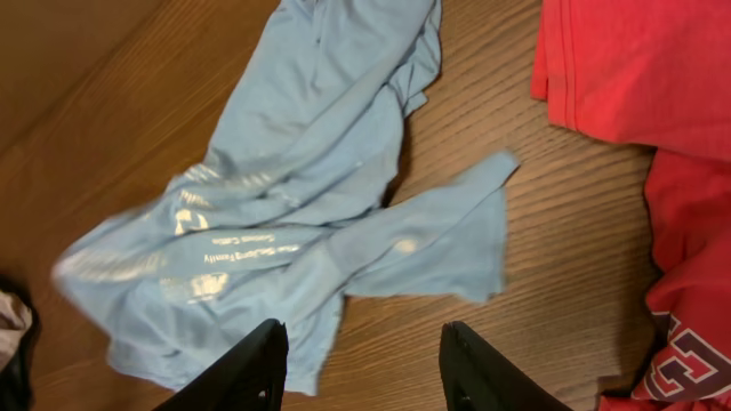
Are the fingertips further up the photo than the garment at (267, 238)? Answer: No.
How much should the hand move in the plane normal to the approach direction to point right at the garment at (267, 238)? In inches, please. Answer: You'd move 3.7 in to the left and 4.4 in down.
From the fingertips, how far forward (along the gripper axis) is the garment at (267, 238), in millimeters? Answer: About 247 mm along the axis.
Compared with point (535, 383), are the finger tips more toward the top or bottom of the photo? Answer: The finger tips are closer to the top edge than point (535, 383).
